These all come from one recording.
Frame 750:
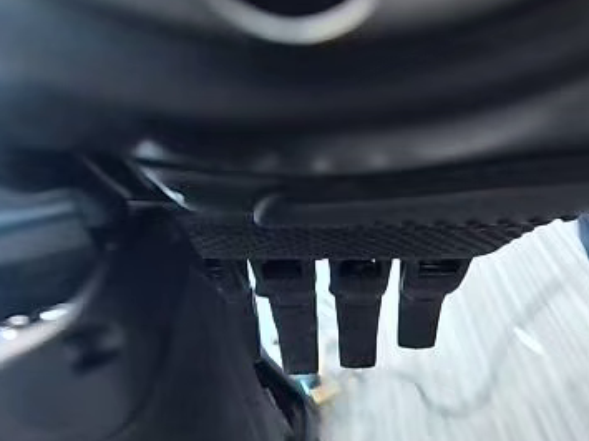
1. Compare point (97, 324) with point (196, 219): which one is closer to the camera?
Point (97, 324).
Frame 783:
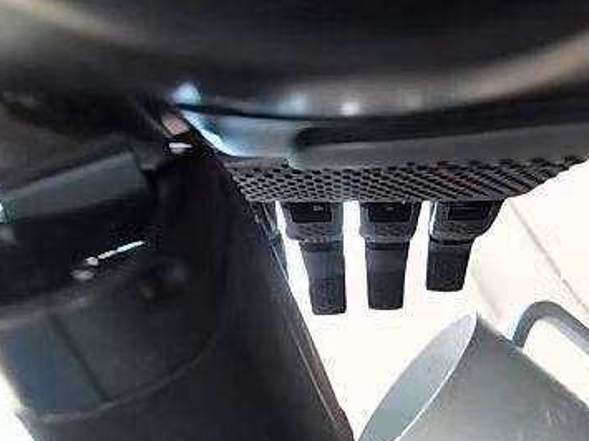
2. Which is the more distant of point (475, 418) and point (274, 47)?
Point (475, 418).
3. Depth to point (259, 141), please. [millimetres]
60 millimetres.
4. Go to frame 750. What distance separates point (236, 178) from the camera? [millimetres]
64 millimetres.
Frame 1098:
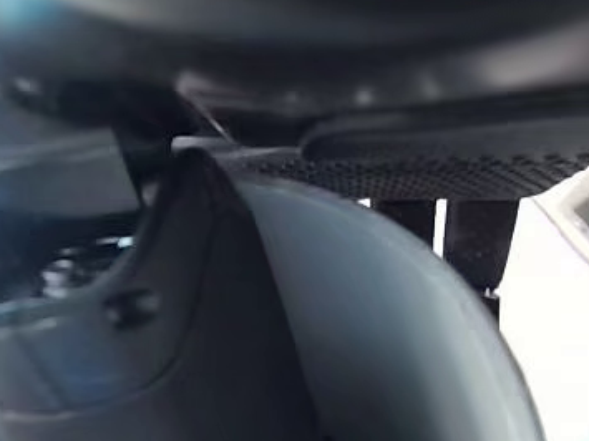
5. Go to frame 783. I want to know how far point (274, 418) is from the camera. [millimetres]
62 millimetres.
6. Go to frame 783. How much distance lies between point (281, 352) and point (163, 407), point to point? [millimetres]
16 millimetres.
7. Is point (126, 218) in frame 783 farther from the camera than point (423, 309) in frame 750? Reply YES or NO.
NO.
